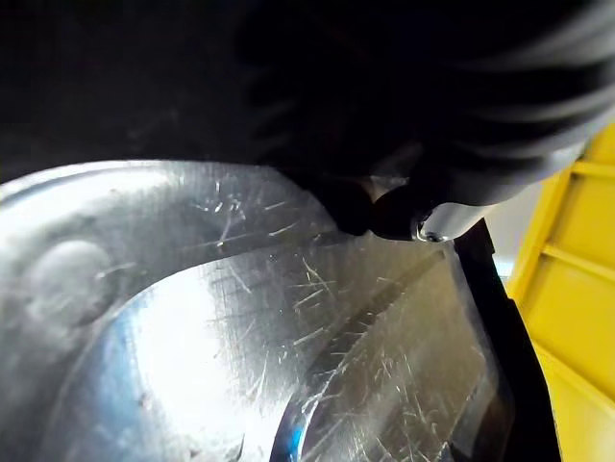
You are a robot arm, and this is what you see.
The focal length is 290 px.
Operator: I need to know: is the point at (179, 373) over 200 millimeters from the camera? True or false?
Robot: false
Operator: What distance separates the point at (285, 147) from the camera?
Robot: 96 millimeters
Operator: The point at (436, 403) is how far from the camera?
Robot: 129 millimeters
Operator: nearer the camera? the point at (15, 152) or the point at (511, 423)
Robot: the point at (15, 152)
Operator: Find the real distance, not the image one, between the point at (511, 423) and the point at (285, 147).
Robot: 215 millimeters
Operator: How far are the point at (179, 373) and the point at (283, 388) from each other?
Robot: 30 millimeters
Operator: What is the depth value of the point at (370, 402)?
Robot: 105 millimeters
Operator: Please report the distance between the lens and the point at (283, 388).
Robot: 86 millimeters
